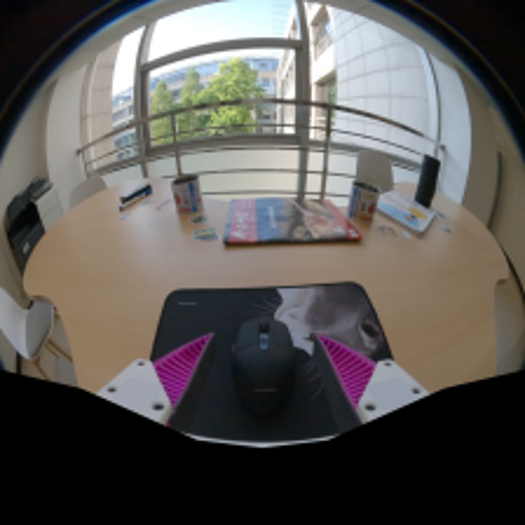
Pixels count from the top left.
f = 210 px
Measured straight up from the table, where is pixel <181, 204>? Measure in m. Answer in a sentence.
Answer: Its height is 0.030 m.
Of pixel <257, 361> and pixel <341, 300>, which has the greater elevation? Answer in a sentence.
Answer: It's pixel <257, 361>.
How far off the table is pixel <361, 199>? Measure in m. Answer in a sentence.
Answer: Its height is 0.057 m.
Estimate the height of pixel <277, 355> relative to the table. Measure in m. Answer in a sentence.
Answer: Its height is 0.041 m.
